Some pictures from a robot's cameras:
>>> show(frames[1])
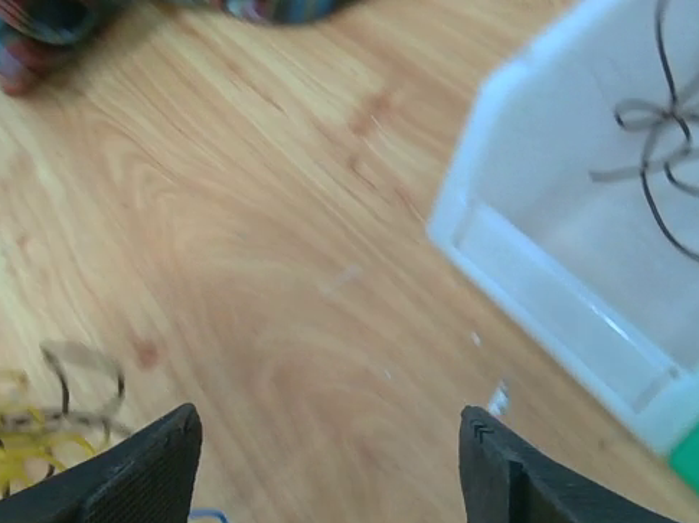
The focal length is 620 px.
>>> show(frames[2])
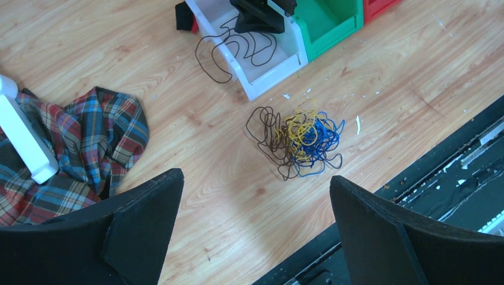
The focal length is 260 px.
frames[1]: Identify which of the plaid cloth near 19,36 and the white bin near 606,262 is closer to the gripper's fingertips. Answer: white bin
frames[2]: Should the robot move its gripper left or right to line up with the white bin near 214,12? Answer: left
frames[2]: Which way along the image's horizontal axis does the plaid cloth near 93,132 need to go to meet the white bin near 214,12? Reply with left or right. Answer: right
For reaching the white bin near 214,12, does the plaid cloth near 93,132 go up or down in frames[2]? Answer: up
